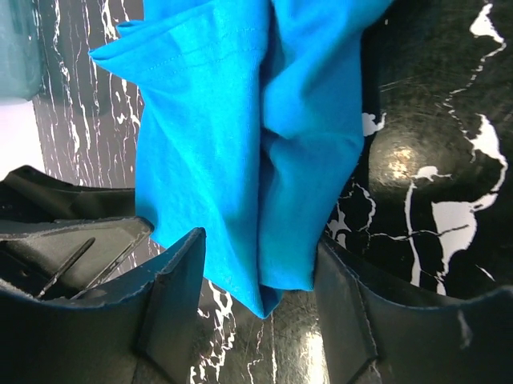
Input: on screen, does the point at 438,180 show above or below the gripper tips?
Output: Above
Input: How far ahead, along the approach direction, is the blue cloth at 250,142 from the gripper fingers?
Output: 0.015 m
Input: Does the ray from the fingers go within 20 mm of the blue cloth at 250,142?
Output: No
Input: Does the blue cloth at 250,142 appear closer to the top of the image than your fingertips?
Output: Yes
